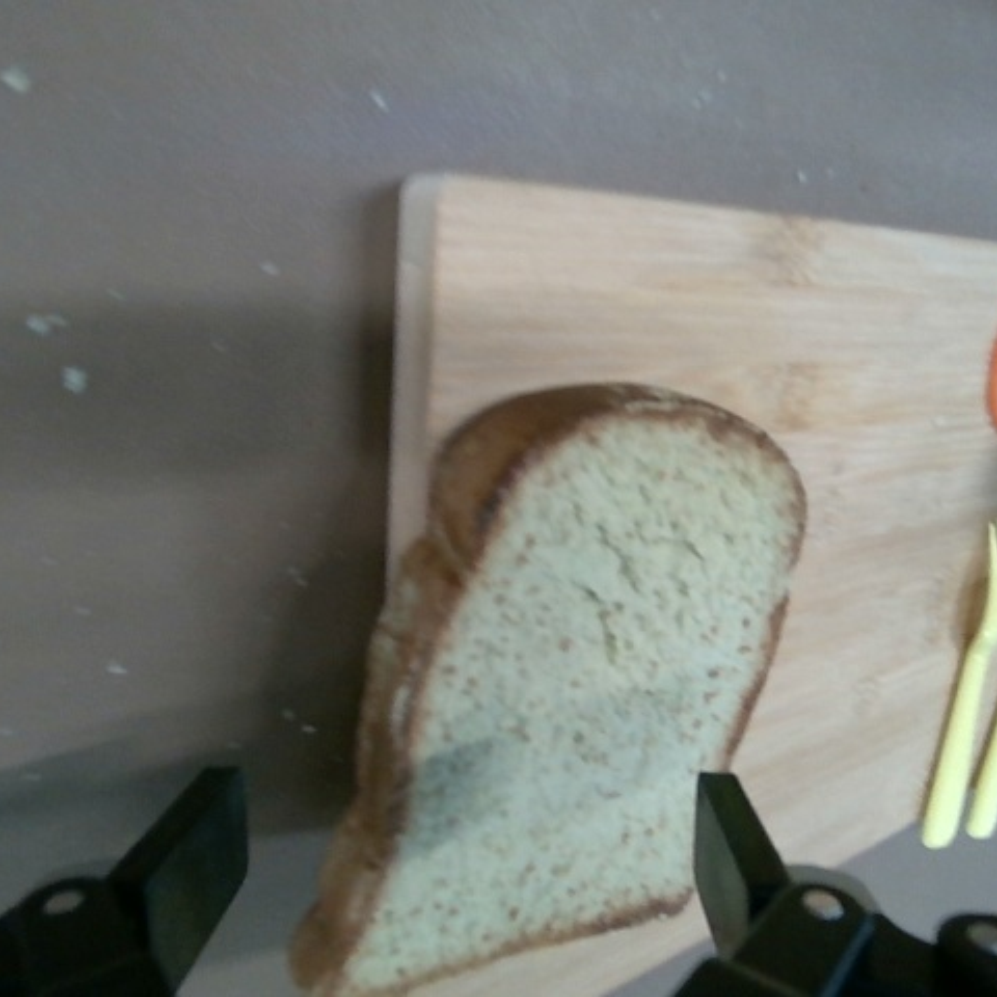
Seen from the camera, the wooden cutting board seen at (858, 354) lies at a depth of 0.225 m.
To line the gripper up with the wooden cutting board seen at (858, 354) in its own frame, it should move 0.104 m to the right and 0.094 m up.
